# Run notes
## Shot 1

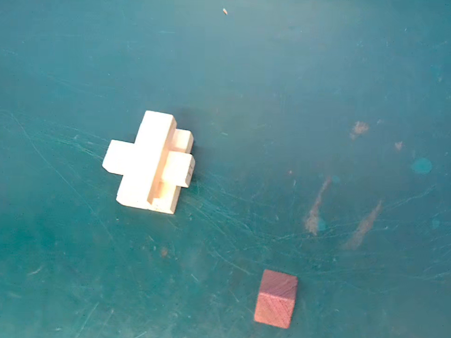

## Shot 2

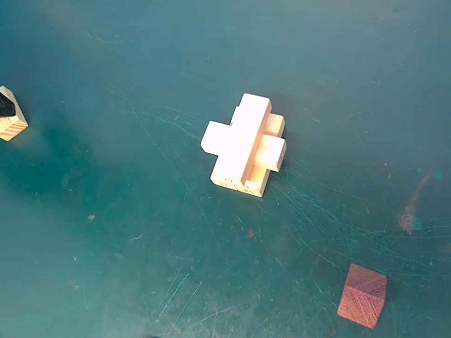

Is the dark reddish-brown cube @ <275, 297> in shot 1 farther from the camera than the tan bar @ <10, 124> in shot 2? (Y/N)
N
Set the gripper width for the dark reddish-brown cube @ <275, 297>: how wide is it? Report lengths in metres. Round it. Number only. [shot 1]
0.03
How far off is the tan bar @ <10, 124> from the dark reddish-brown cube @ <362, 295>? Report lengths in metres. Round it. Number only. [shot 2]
0.41
